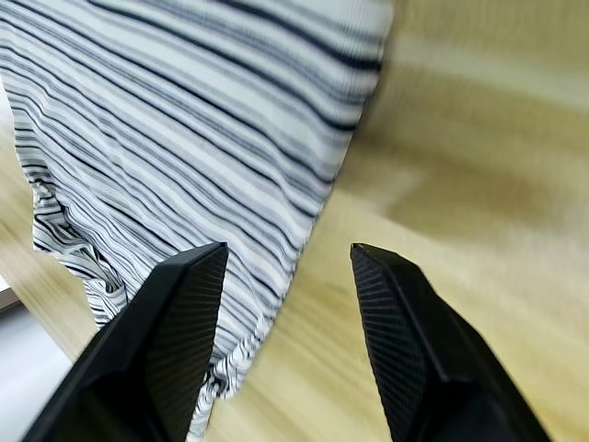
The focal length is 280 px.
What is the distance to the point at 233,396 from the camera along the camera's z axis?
0.837ft

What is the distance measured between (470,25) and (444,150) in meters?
0.033

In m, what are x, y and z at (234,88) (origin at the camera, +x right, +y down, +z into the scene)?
(-0.027, -0.063, 0.119)

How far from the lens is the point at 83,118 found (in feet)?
0.685

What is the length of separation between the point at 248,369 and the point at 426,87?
0.710ft

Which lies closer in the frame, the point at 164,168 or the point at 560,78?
the point at 560,78

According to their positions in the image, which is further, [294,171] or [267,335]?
[267,335]

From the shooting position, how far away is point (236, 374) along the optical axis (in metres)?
0.231

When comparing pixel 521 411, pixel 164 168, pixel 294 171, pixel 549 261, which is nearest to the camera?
pixel 521 411

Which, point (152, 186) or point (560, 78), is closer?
point (560, 78)

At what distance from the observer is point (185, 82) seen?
5.26 inches

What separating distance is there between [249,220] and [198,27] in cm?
8.7

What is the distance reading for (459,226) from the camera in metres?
0.098

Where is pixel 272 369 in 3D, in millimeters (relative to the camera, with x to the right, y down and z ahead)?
(-18, 95, 200)

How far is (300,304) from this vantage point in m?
0.157

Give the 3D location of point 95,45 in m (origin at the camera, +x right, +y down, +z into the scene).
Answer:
(-0.121, -0.114, 0.165)

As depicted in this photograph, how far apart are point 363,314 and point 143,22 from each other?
16.7cm

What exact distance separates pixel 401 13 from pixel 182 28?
0.306 feet

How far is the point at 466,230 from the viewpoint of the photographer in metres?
0.097

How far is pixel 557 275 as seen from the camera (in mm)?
89

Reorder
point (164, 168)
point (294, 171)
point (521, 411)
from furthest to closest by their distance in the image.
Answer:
point (164, 168) → point (294, 171) → point (521, 411)

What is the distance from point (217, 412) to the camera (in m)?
0.288

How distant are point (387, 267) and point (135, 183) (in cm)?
19.6
